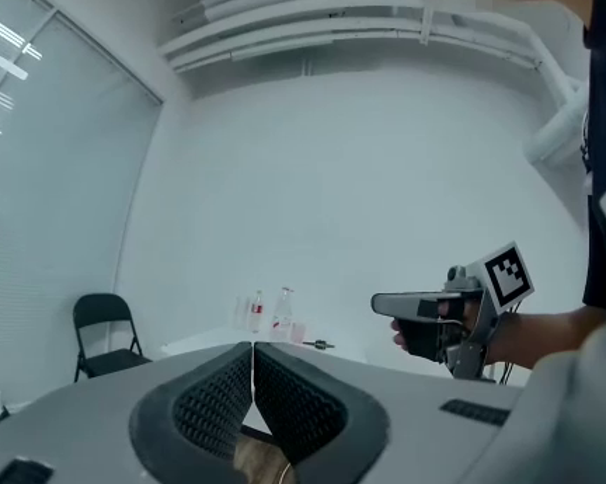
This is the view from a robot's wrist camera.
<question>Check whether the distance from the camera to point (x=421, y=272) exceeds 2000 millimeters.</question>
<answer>no</answer>
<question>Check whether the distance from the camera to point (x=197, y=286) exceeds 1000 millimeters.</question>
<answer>yes</answer>
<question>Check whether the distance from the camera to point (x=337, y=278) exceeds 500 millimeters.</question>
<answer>yes</answer>
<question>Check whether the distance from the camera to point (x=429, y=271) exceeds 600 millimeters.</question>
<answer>yes</answer>
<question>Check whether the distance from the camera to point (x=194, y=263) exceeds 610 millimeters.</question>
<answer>yes</answer>
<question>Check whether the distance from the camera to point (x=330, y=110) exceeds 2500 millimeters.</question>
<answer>no</answer>
